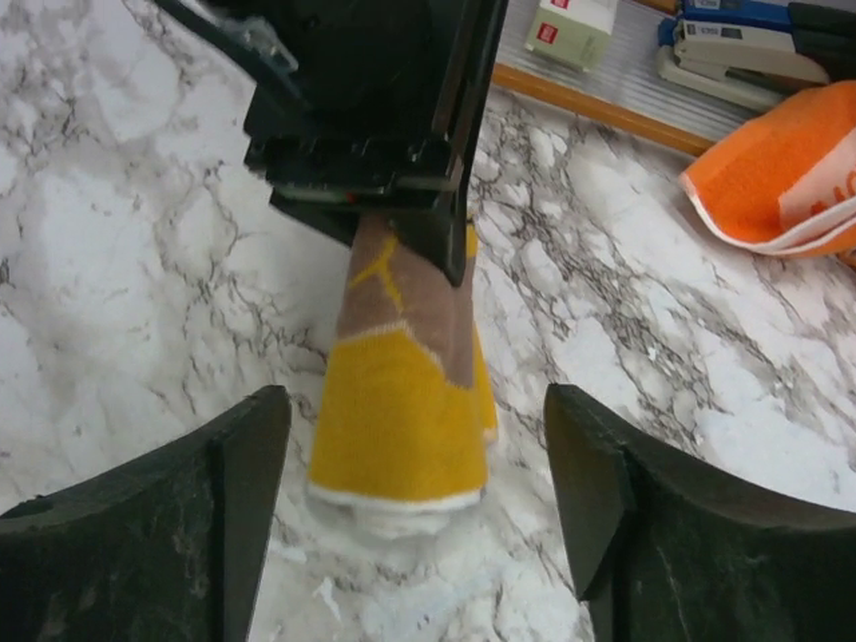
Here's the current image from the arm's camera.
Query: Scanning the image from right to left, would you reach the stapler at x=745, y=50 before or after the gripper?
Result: before
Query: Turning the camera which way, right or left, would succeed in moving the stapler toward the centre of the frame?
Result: right
